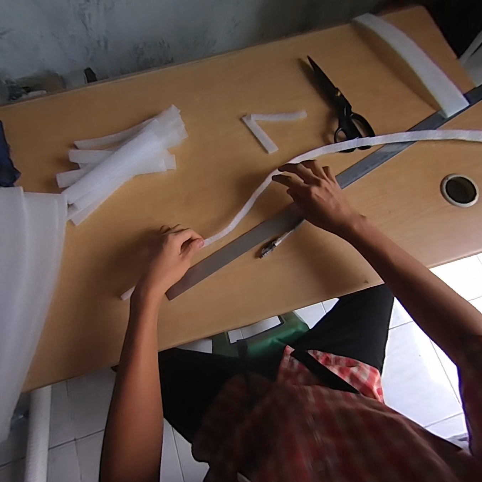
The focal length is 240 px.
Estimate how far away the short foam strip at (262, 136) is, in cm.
49.7
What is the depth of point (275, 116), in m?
0.501
